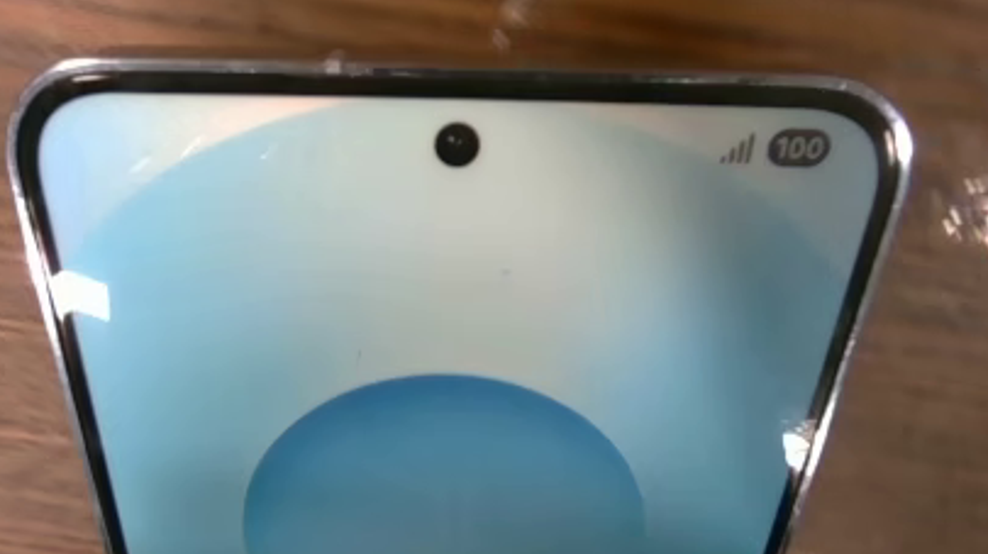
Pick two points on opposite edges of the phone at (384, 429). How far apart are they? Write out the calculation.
True span ≈ 7.1 cm
Opposite edges: (76, 422), (818, 441)
Apparent span = √((818 − 76)² + (441 − 422)²) = 742 px
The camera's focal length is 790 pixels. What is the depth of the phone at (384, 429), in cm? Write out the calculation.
Distance from the camera = focal length × true span ÷ apparent span = 790 × 7.1 ÷ 742 = 7.6 cm
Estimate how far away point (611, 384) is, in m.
0.072
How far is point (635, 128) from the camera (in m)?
0.064
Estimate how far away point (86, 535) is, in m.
0.100
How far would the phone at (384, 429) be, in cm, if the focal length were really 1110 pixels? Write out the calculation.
Distance from the camera = focal length × true span ÷ apparent span = 1110 × 7.1 ÷ 742 = 10.6 cm
